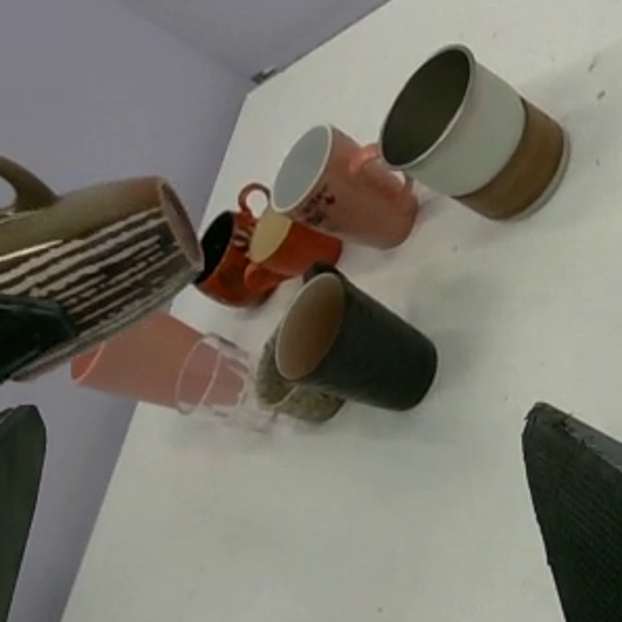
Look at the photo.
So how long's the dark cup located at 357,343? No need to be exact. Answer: close to 97 millimetres
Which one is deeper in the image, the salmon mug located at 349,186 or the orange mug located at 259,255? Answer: It's the orange mug.
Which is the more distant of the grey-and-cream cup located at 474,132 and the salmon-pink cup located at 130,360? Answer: I'd go with the salmon-pink cup.
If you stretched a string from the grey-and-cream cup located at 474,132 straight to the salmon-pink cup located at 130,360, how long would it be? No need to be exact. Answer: roughly 334 millimetres
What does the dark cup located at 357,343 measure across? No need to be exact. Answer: I'd put it at 58 millimetres.
